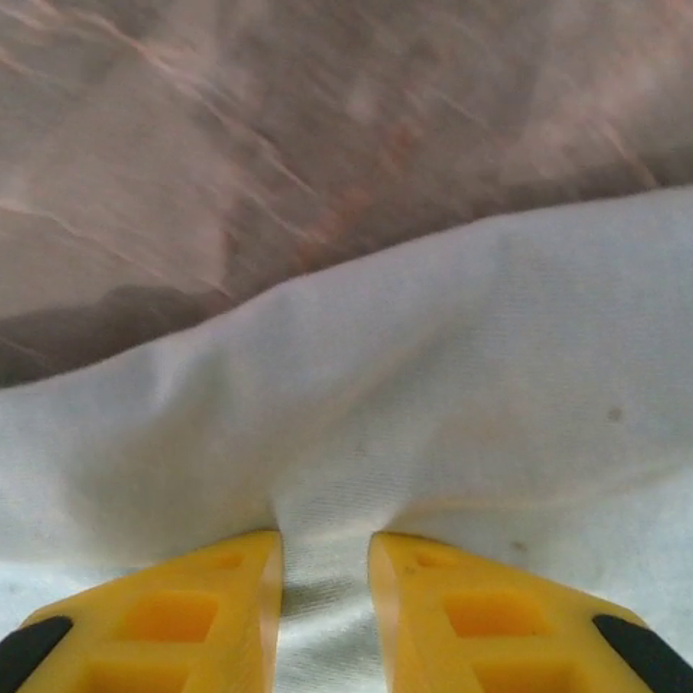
Input: Need to know: does aligning with the cloth at (543, 391) require a leftward move of the jaws? (yes/no)
Output: no
Input: How much up-down offset separates the cloth at (543, 391) from the TCP's approach line in the tool frame, in mm? A rough figure will do. Leave out the unit. Positive means down.
Output: -35
Input: Let me know the depth of the cloth at (543, 391). (Unit: mm) A rough figure will do. Leave out the unit.
Output: 73
